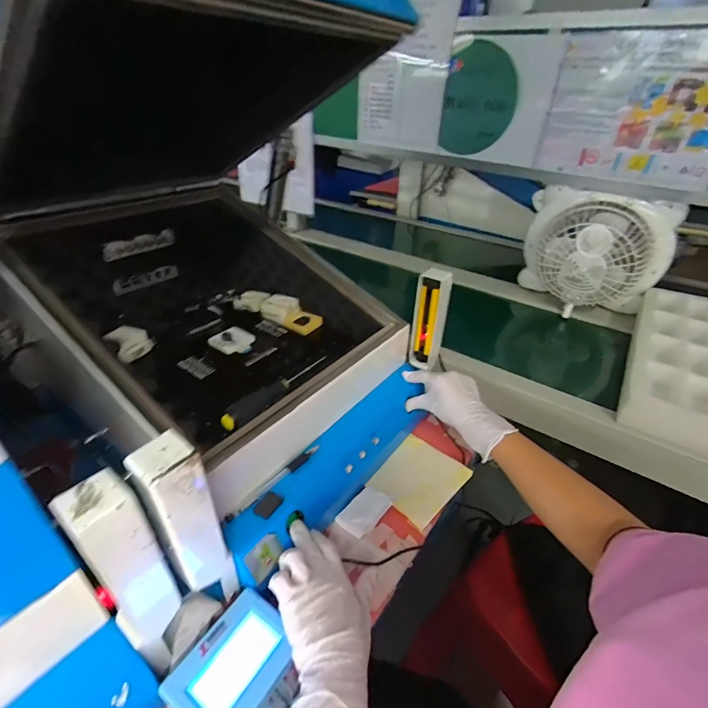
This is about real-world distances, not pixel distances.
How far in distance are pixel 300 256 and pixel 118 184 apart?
12.02 inches

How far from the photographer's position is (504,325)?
933 mm

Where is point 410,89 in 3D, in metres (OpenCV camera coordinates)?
(0.117, -0.547, 0.821)

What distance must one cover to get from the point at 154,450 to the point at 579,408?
56.0 centimetres

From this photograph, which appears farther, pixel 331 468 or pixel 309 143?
pixel 309 143

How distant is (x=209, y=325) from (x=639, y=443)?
25.41 inches

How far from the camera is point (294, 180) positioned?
1.119m

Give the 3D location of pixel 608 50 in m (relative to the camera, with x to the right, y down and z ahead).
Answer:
(0.392, -0.468, 0.611)

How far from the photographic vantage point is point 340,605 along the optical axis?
14.11 inches

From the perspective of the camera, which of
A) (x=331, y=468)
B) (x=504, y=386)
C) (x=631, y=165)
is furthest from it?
(x=631, y=165)

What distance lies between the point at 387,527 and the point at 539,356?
591 millimetres

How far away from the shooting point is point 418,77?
2.620ft

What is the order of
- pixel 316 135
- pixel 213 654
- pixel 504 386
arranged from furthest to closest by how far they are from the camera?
pixel 316 135, pixel 504 386, pixel 213 654

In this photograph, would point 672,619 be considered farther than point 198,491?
No

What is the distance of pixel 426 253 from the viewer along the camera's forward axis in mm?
1454

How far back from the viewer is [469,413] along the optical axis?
534mm

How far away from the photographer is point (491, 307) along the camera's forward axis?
37.01 inches

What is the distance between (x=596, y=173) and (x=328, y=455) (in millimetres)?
682

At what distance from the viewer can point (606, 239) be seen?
705mm

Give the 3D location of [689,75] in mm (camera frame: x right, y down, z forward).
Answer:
(501, -416, 593)

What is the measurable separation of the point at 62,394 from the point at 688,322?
103.4cm

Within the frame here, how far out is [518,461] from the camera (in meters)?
0.481

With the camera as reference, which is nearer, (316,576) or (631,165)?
(316,576)
